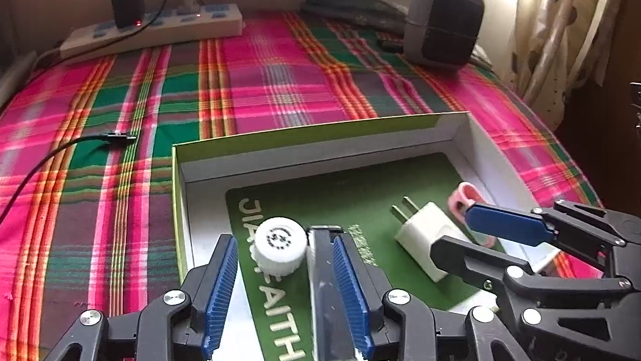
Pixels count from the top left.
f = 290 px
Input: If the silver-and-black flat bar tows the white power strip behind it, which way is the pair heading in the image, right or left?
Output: Right
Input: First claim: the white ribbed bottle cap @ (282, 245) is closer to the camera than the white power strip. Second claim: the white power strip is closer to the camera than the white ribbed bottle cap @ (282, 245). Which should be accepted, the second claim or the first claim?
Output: The first claim
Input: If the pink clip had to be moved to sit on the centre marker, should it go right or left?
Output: Left
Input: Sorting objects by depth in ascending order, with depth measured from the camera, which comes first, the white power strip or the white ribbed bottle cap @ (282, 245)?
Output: The white ribbed bottle cap
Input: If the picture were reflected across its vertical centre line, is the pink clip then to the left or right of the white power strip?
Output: Left
